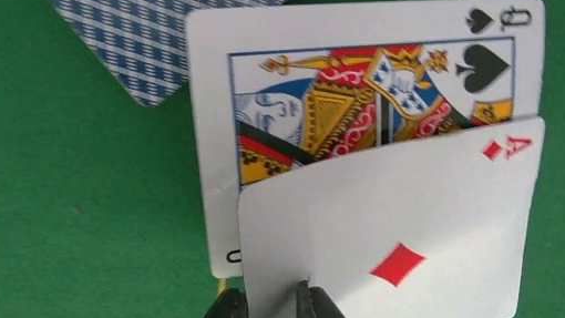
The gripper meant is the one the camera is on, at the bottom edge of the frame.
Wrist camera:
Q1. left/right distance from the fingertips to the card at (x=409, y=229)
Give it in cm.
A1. 3.2 cm to the right

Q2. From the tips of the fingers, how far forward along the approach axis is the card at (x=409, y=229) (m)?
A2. ~0.014 m

